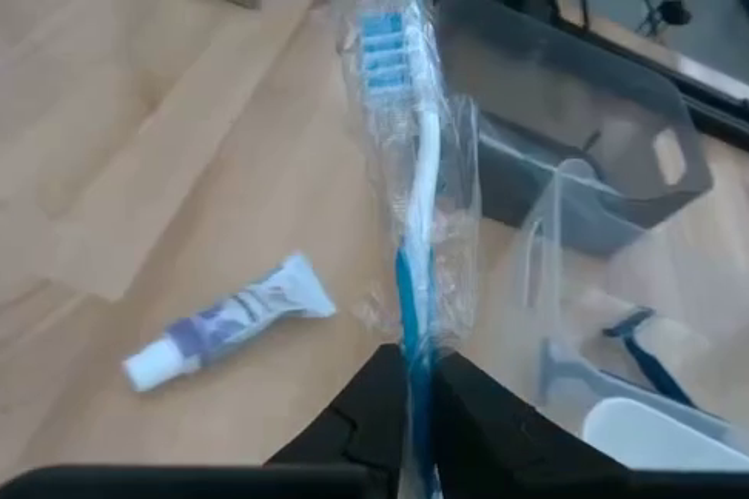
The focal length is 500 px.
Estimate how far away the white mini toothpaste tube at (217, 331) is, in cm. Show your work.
True size ≈ 9.8 cm
Edge pixels: (128, 376), (318, 281)
Apparent size = √((318 - 128)² + (376 - 281)²) = 212 px
Distance = focal length · true size / apparent size = 500 · 9.8 / 212 = 23.1 cm
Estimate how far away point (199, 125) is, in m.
0.32
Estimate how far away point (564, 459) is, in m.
0.06
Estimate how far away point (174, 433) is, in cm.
21.1
